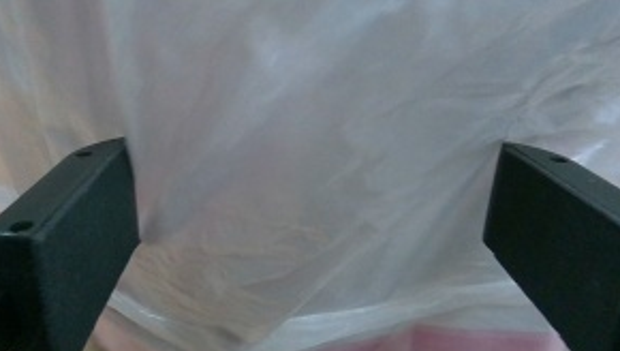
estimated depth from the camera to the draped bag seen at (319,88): 0.090 meters
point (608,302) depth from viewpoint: 0.074 meters
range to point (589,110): 0.101 meters
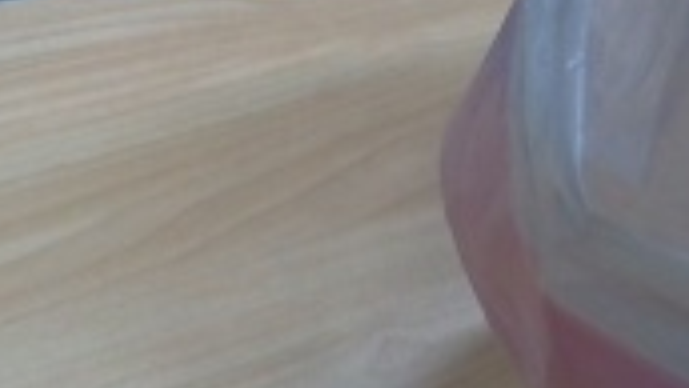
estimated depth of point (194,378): 0.232 meters
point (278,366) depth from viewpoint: 0.237 meters
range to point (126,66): 0.315 meters
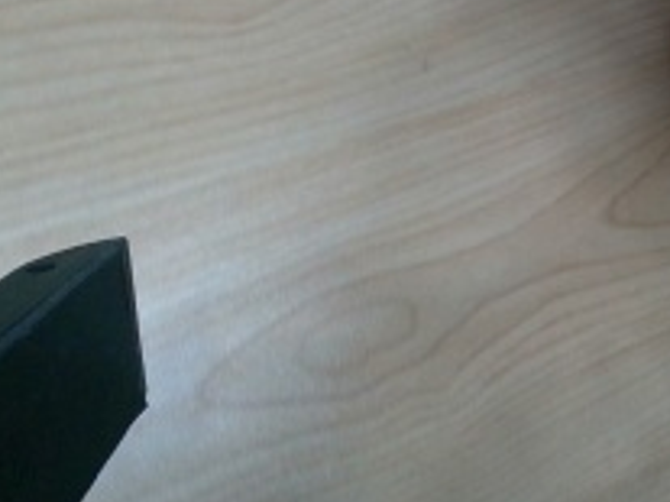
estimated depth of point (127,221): 0.154 meters
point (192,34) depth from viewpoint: 0.185 meters
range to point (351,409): 0.133 meters
